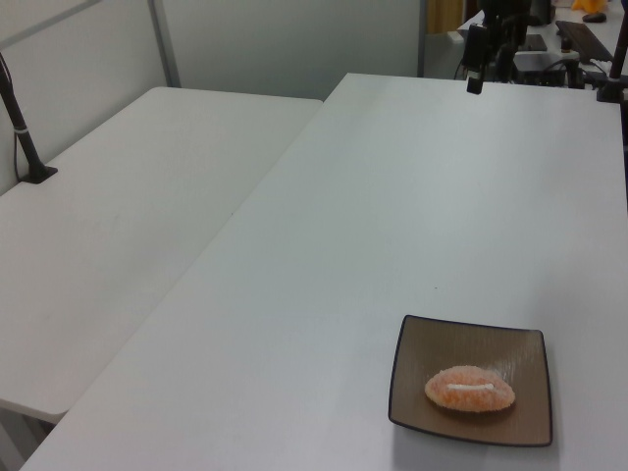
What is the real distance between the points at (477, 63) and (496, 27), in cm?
5.7
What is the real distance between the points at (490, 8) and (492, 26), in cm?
2.5
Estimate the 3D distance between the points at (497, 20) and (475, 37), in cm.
4.2
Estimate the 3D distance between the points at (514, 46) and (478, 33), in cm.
10.8
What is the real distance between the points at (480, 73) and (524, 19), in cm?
12.0
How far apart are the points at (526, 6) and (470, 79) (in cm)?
12.2
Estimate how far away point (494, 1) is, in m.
0.835
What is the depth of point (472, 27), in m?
0.845
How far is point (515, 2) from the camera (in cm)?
82.9
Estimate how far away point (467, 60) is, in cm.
86.8
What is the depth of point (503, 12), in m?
0.837
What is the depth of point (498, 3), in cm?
83.3
